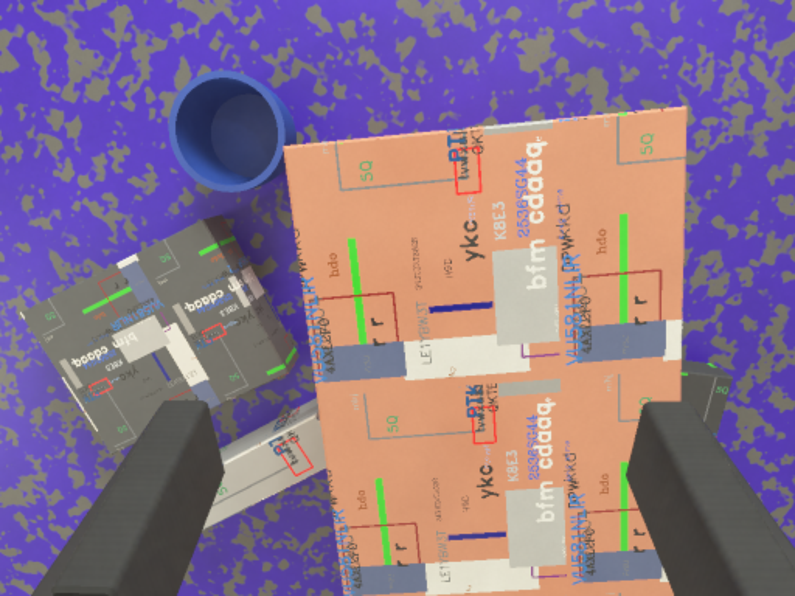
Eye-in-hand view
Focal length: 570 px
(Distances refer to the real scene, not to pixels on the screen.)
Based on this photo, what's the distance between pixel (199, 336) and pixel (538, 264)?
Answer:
8 inches
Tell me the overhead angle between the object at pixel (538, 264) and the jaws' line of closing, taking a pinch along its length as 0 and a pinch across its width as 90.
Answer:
85°
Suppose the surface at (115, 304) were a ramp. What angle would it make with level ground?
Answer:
0°
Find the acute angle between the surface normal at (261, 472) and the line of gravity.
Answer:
0°
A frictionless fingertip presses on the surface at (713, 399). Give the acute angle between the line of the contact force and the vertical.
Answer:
0°
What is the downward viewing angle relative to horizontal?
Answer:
76°
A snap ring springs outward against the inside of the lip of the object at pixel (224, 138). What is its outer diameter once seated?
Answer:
2 inches
